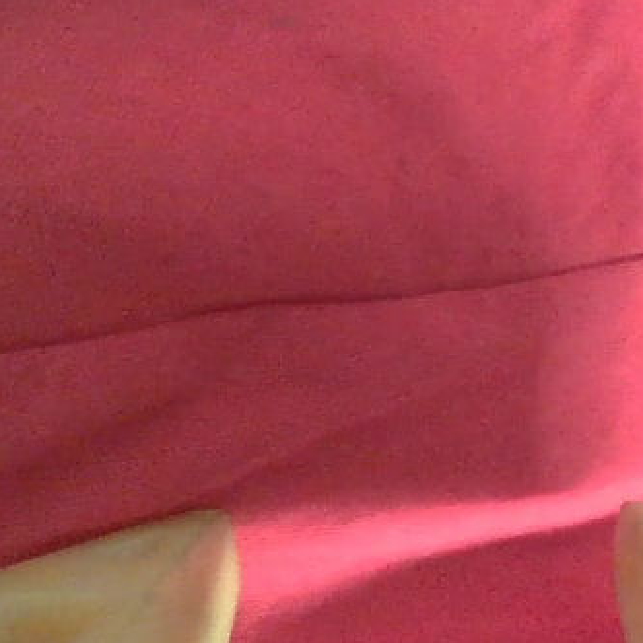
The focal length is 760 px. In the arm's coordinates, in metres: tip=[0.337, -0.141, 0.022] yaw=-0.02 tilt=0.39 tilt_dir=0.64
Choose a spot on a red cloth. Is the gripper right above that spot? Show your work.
Red cloth: pixel (416, 181)
Where the gripper would land: (423, 538)
Gap right in the picture ≈ 0.000 m
Gap up in the picture ≈ 0.044 m
Picture right, in the arm's axes = (cos(yaw), sin(yaw)) = (cos(-0.02), sin(-0.02)) = (1.000, -0.020)
Picture up, in the arm's axes = (-sin(yaw), cos(yaw)) = (0.020, 1.000)
Move = gap right * picture right + gap up * picture up = 0.000 * (1.000, -0.020) + 0.044 * (0.020, 1.000) = (0.001, 0.044) m
Goal = tip + move = (0.337, -0.141) + (0.001, 0.044) = (0.338, -0.097) m
Distance to move = sqrt(0.001^2 + 0.044^2) = 0.044 m
Lined up (within 0.02 m)? 0.044 >= 0.02, so no
